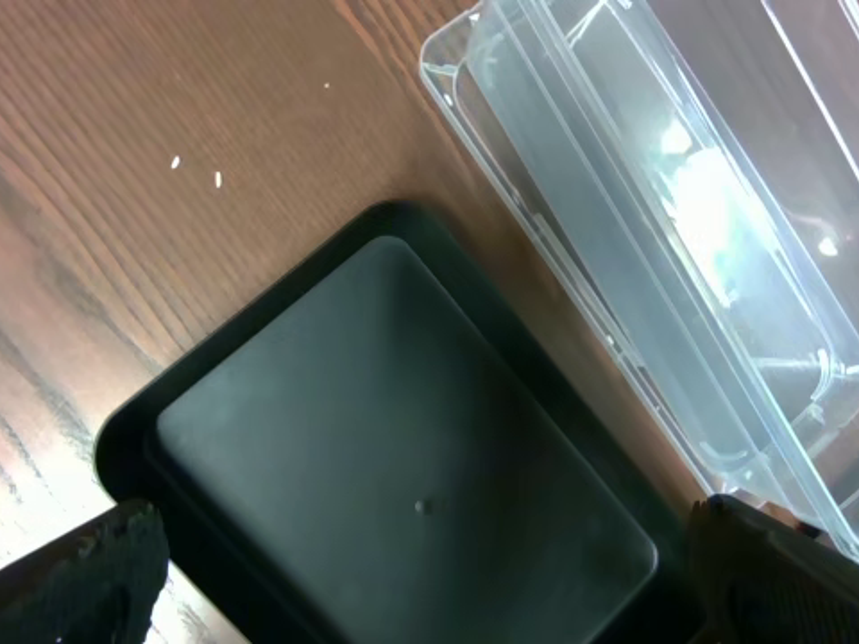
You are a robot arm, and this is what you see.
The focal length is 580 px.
How much approach distance remains between the fingertips and the black tray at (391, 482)? Use cm.
=> 16.4
I'm aiming for the black tray: left or right from here?
=> left
